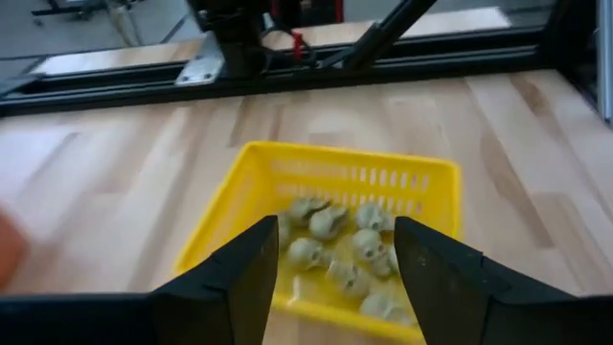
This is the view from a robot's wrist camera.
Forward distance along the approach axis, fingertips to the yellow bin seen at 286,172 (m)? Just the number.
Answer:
0.134
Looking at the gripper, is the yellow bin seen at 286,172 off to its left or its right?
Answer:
left
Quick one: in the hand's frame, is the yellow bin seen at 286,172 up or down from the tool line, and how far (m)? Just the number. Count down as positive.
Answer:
0.026
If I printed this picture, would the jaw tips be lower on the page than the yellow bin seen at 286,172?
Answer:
yes
